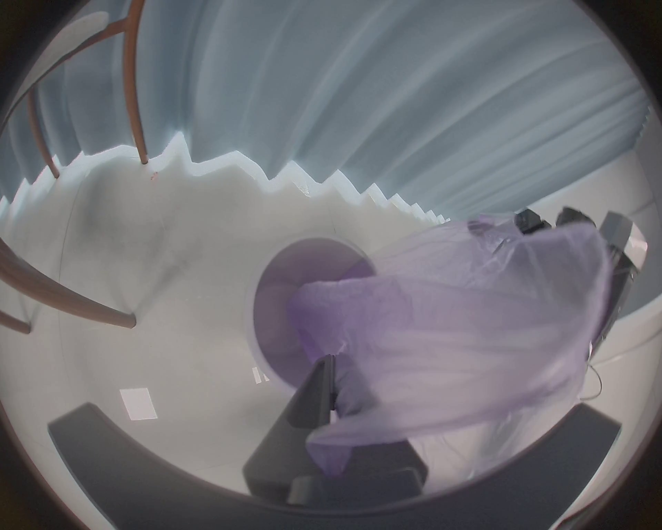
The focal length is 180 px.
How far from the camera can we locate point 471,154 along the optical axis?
1.882 ft

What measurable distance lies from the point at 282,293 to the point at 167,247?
297 mm

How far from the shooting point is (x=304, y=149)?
0.507m

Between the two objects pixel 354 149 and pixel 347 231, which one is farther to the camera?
pixel 347 231

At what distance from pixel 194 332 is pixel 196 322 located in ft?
0.068

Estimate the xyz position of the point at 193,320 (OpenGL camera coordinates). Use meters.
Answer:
(-0.292, -0.115, -0.310)

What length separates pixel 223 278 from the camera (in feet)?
1.223

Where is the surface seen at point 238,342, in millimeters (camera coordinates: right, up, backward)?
(-207, -171, -348)

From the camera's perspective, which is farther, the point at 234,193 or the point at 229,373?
the point at 234,193

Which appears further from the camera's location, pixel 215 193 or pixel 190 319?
pixel 215 193

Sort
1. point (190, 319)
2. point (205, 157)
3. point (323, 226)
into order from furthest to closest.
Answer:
point (323, 226)
point (205, 157)
point (190, 319)

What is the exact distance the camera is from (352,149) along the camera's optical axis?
45.2 centimetres

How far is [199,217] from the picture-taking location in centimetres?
37.3

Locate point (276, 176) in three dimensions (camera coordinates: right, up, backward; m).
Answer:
(-0.183, 0.293, -0.537)

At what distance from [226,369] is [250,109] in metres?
0.624

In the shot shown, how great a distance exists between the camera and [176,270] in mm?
315

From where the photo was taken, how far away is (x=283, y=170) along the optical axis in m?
0.561

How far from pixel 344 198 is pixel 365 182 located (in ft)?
0.344

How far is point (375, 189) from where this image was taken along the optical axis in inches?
32.09

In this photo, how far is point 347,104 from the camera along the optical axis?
0.361 meters

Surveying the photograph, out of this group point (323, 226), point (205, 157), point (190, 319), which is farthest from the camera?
point (323, 226)

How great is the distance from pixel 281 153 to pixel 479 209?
5.045 ft

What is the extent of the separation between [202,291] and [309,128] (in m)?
0.522
